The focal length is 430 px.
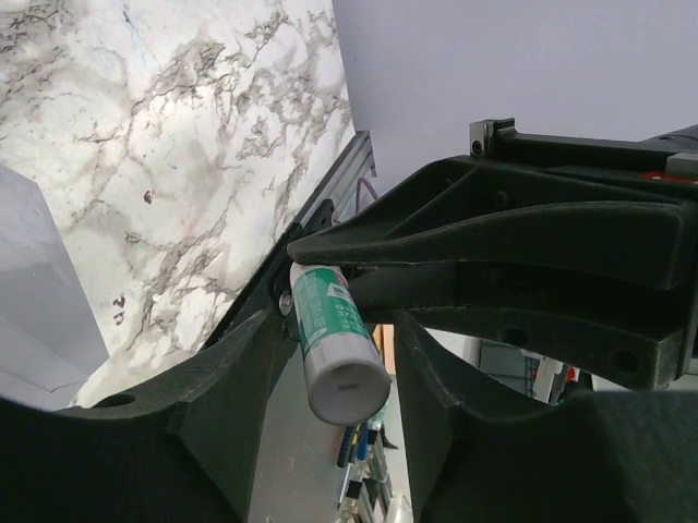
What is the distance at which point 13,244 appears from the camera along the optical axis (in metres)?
0.22

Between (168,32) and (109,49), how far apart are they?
2.46 inches

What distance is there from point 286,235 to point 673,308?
44.2 cm

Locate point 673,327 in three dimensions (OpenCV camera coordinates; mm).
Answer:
(91, 17, 120)

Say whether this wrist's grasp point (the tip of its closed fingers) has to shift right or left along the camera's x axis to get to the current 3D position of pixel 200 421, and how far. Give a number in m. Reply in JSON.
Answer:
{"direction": "left", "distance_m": 0.021}

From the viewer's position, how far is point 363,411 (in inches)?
4.12

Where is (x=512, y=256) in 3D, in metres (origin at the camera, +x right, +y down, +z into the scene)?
(0.050, -0.003, 0.133)

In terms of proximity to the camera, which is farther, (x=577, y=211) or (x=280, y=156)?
(x=280, y=156)

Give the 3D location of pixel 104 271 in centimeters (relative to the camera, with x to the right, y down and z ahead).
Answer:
(-16.7, 0.3, 28.5)

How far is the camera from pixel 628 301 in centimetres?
12.7

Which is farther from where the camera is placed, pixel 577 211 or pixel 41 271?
pixel 41 271

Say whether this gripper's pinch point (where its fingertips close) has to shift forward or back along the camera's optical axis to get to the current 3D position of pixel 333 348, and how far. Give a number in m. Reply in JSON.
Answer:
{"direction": "back", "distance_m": 0.045}

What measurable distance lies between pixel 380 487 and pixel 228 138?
84.6 centimetres

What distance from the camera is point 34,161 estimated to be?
238 millimetres

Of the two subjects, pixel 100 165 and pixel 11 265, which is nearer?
pixel 11 265

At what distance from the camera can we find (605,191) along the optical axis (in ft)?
0.40

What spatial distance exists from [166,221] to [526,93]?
0.56 metres

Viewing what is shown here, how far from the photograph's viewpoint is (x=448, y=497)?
67 millimetres

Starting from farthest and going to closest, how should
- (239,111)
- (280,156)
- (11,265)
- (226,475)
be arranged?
(280,156)
(239,111)
(11,265)
(226,475)

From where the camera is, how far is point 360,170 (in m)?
0.76

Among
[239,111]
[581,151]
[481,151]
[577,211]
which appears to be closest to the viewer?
[577,211]

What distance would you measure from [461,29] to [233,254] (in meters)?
0.47

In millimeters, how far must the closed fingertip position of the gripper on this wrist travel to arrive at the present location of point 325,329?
38

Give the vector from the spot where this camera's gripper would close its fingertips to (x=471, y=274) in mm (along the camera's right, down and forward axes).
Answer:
(51, -16, 9)

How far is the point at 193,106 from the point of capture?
1.170 ft

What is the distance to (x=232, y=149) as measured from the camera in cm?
41.1

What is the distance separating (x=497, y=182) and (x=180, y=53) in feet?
0.98
